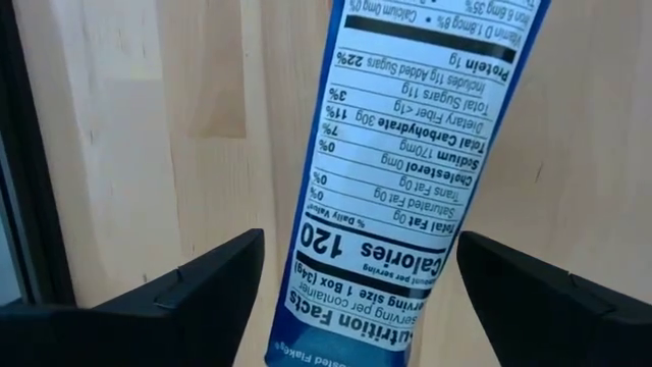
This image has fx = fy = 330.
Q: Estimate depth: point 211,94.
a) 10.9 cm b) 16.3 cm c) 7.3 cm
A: b) 16.3 cm
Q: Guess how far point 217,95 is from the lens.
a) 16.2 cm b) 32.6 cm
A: a) 16.2 cm
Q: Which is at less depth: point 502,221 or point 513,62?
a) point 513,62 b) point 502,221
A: a) point 513,62
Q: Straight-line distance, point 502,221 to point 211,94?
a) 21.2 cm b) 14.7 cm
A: b) 14.7 cm
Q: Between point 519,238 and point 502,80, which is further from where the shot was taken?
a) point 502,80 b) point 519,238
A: b) point 519,238
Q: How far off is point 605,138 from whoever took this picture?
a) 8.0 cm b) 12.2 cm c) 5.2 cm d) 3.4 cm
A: b) 12.2 cm
